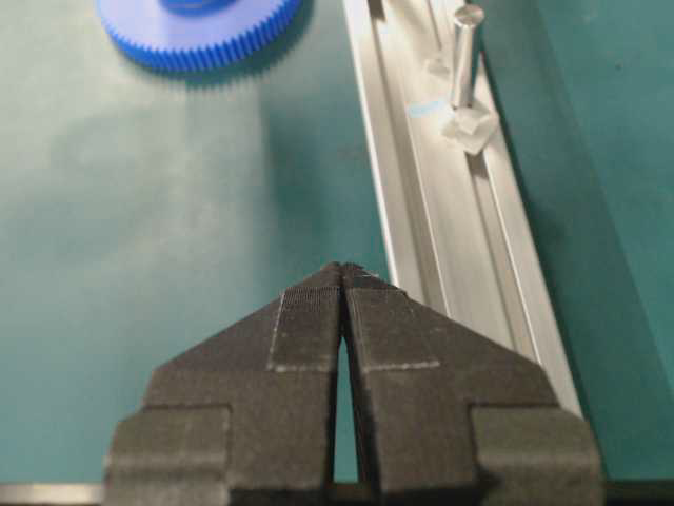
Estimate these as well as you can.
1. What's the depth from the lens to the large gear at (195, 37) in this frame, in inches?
14.2
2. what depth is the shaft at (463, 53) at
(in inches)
10.8
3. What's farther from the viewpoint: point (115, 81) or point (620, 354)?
point (115, 81)
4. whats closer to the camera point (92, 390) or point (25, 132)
point (92, 390)
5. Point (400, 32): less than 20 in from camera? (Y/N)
Y
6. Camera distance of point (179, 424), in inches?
3.2
